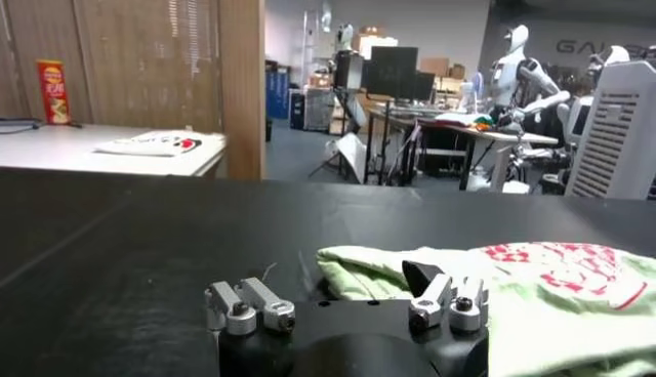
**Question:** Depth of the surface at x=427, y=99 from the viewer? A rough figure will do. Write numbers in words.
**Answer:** Four hundred six centimetres

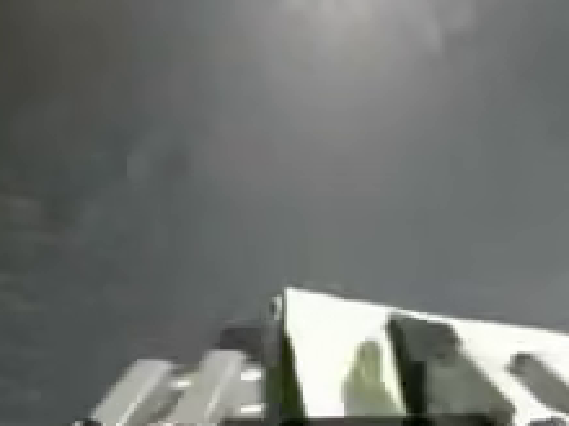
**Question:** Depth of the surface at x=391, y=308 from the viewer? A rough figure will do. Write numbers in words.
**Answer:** Twenty-six centimetres

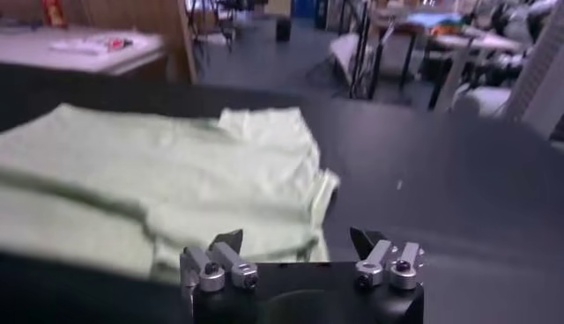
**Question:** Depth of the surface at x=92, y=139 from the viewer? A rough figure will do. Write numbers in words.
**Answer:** Fifty centimetres

